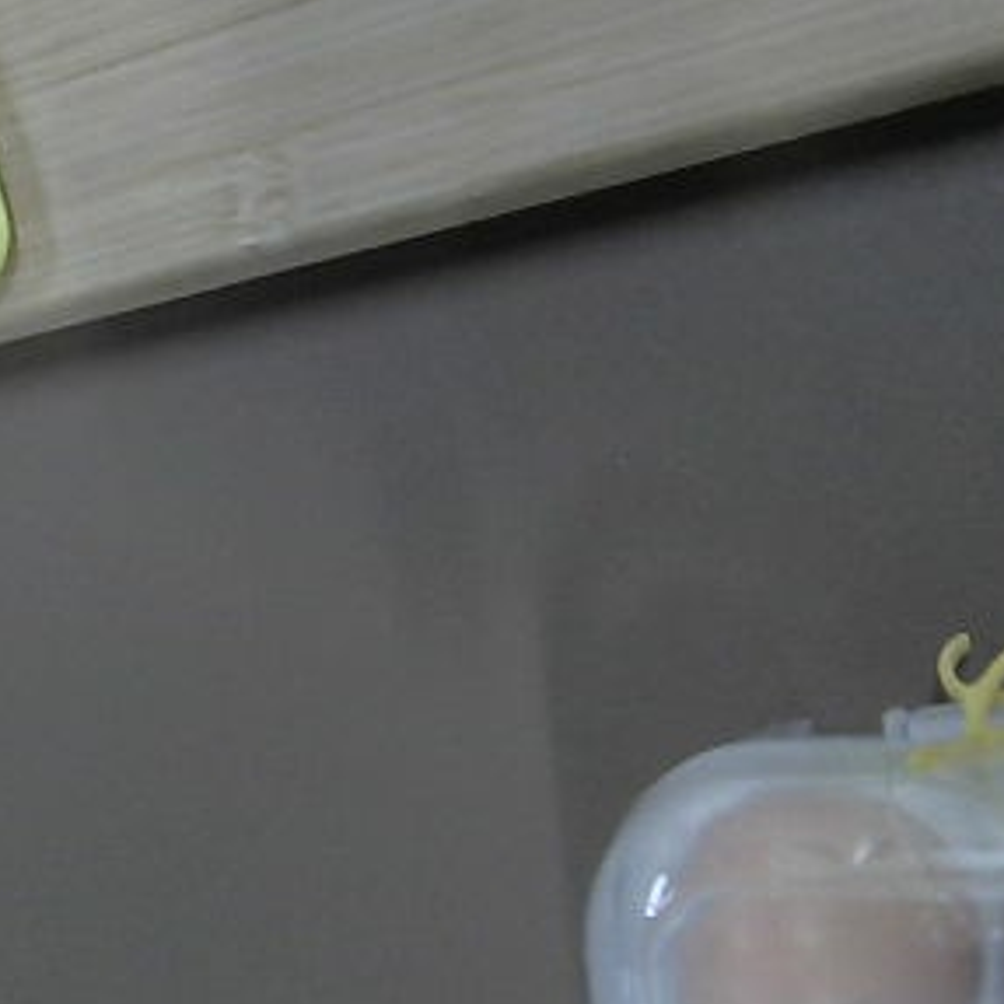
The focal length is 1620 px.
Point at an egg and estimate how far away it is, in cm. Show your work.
Pixel: (830, 956)
Edges: (676, 949), (981, 949)
Span in pixels = 981 − 676 = 305 px
Physical span ≈ 4.0 cm
Depth = focal length × physical span ÷ span in pixels = 1620 × 4.0 ÷ 305 = 21.2 cm
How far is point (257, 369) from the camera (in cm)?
30.1
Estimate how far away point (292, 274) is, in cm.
29.9
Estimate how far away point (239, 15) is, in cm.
28.5
